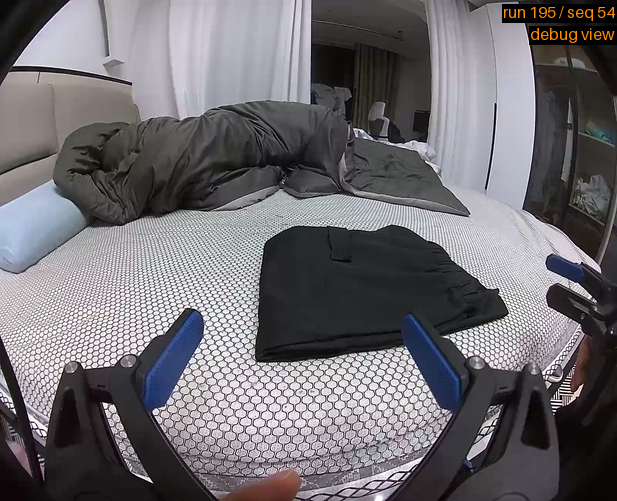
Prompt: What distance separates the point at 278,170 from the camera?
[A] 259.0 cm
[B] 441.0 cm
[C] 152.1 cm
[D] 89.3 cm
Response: [D] 89.3 cm

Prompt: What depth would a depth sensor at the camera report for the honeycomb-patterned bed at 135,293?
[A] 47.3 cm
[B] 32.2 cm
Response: [B] 32.2 cm

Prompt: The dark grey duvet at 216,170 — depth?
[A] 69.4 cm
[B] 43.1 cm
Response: [A] 69.4 cm

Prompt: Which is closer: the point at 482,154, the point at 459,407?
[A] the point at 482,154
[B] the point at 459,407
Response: [B] the point at 459,407

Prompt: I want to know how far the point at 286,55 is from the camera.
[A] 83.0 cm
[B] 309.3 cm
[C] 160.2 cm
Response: [C] 160.2 cm

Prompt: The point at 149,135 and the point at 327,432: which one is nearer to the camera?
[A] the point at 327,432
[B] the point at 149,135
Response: [A] the point at 327,432

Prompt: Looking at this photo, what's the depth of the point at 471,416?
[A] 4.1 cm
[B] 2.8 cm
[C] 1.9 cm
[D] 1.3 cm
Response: [A] 4.1 cm

